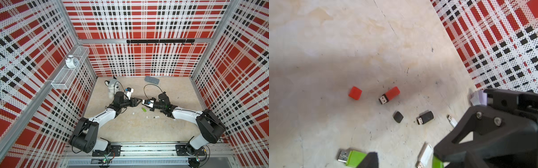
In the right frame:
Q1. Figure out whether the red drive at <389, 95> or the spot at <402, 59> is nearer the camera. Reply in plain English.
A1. The red drive at <389, 95>, I think.

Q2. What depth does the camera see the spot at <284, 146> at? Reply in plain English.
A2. About 19.4 centimetres.

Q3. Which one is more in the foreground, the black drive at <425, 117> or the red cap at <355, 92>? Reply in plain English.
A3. The red cap, by the look of it.

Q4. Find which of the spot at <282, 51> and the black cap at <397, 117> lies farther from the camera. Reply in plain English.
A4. The black cap at <397, 117>, it's more distant.

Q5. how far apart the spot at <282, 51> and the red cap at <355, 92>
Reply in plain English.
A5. Approximately 11.1 centimetres.

